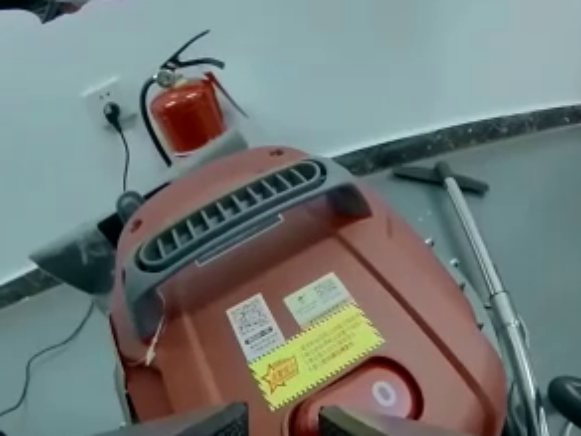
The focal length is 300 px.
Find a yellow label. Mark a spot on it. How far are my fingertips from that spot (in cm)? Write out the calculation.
Where the fingertips would meet: pixel (262, 397), depth ≈ 10.7 cm
Yellow label: pixel (339, 341), depth ≈ 13.0 cm
Ahead = object depth − fingertip depth = 13.0 − 10.7 = 2.3 cm
Right of the fingertips ≈ 3.3 cm
Down from the fingertips ≈ -1.5 cm
Distance = √(ahead² + right² + down²) = √(2.3² + 3.3² + (-1.5)²) = 4.3 cm
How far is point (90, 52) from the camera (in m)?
0.458
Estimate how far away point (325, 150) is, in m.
0.743
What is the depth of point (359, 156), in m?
0.777
